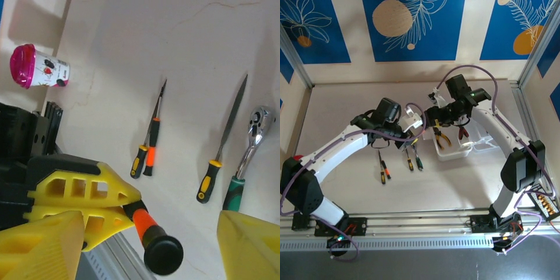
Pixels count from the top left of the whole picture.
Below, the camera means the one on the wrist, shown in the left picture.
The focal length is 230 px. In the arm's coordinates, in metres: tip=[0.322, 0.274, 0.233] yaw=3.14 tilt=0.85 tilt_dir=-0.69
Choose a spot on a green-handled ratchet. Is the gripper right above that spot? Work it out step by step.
Green-handled ratchet: pixel (247, 153)
Spot straight below the gripper: (277, 174)
Offset right in the picture: about -0.029 m
Offset up in the picture: about 0.024 m
Picture right, in the arm's axes = (cos(yaw), sin(yaw)) = (cos(3.14), sin(3.14)) = (-1.000, 0.002)
Picture up, in the arm's axes = (-sin(yaw), cos(yaw)) = (-0.002, -1.000)
Move = offset right * picture right + offset up * picture up = -0.029 * (-1.000, 0.002) + 0.024 * (-0.002, -1.000) = (0.029, -0.024) m
New position = tip + move = (0.322, 0.274) + (0.029, -0.024) = (0.351, 0.250) m
Length of the move = sqrt(0.029^2 + (-0.024)^2) = 0.038 m
Lined up (within 0.02 m)? 0.038 >= 0.02, so no
